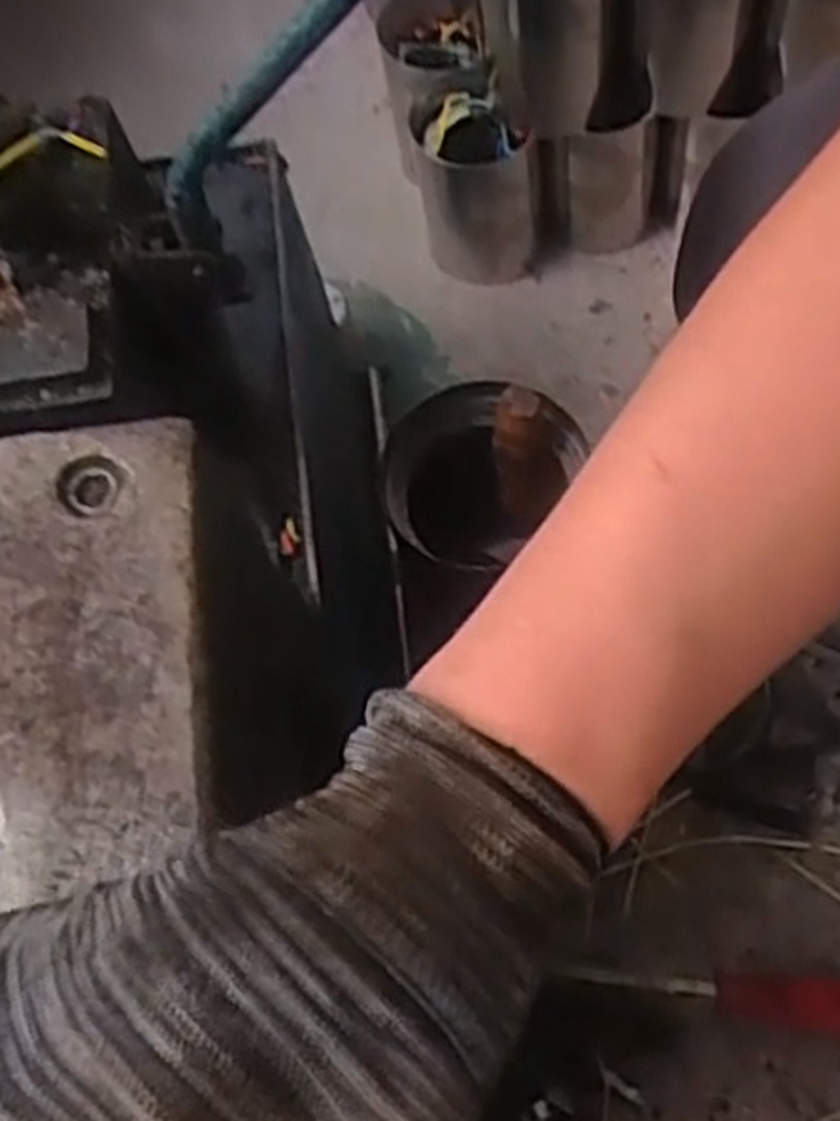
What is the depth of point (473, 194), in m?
0.840
